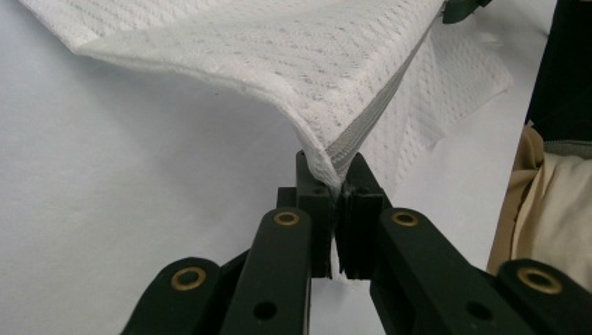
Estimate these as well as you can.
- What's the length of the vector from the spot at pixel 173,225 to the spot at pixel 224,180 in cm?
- 2.9 centimetres.
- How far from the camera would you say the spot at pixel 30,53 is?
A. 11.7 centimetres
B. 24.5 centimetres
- A
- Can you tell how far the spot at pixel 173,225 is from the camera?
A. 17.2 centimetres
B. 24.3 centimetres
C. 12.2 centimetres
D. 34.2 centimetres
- C
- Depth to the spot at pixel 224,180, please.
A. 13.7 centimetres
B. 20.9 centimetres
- A
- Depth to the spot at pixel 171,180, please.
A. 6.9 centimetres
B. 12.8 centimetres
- B
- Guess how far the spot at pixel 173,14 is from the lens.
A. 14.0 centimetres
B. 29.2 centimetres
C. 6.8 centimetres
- A
